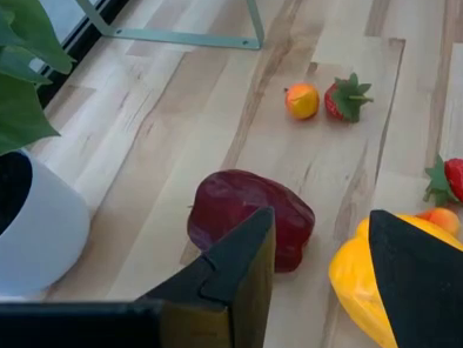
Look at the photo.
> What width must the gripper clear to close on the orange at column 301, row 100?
Somewhere near 0.029 m.
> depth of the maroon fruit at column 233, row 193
Close to 0.244 m.
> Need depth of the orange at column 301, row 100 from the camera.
0.326 m, roughly.
